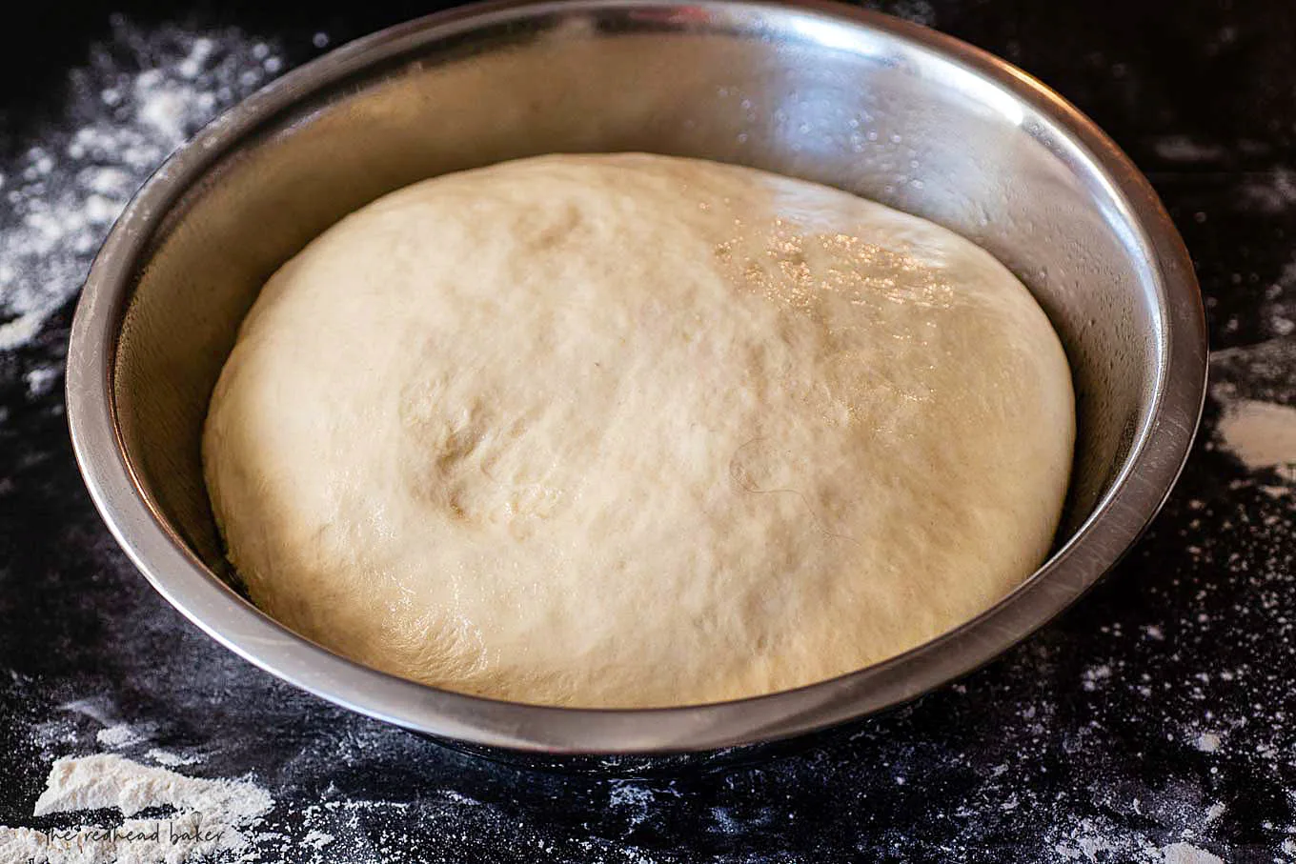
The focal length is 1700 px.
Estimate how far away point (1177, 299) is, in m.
0.42
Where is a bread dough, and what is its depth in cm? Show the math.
Location: (637, 434)
Edge pixels: (204, 441), (1072, 421)
Apparent size = √((1072 - 204)² + (441 - 421)²) = 868 px
Actual size ≈ 21.5 cm
Depth = focal length · actual size / apparent size = 1700 · 21.5 / 868 = 42.1 cm
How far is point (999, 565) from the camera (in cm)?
41.2
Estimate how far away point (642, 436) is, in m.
0.41
